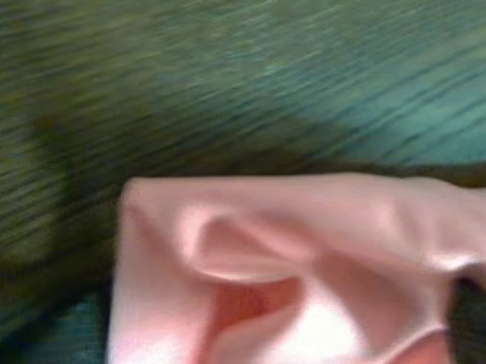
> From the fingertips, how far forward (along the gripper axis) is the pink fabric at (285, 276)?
0.3 in.
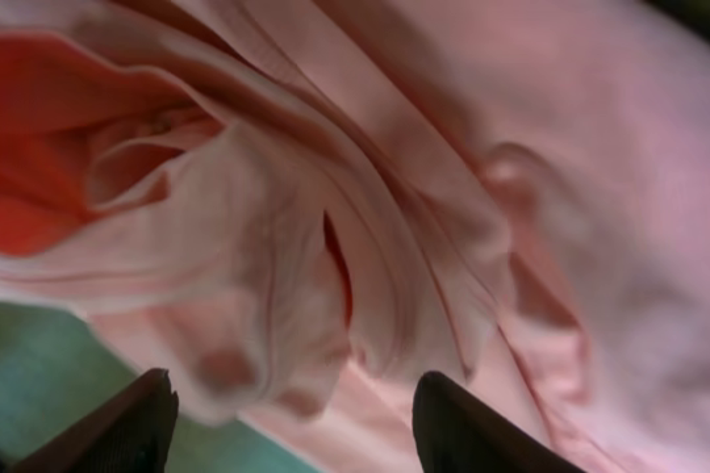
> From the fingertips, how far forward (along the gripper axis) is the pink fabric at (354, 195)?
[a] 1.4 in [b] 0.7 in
[a]
